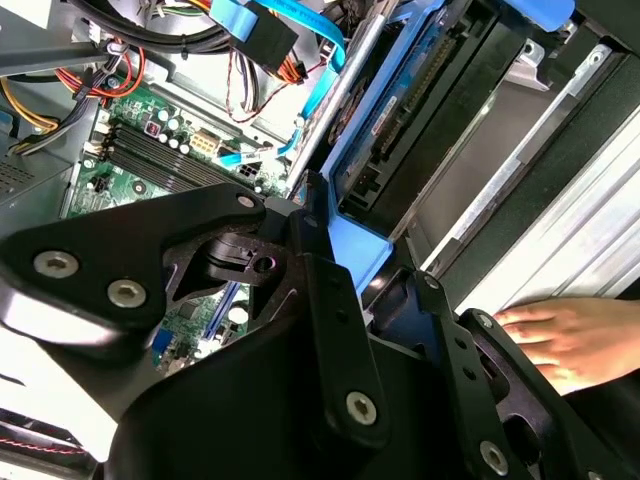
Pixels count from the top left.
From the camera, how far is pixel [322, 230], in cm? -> 11.7 centimetres.
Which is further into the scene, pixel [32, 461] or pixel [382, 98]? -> Pixel [32, 461].
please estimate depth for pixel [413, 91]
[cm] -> 13.8 centimetres.
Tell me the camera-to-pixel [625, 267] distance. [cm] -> 39.2 centimetres.
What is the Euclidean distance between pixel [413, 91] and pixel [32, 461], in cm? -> 34.7 centimetres.
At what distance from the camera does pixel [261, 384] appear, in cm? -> 6.8 centimetres.
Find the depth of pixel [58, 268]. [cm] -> 6.5 centimetres.
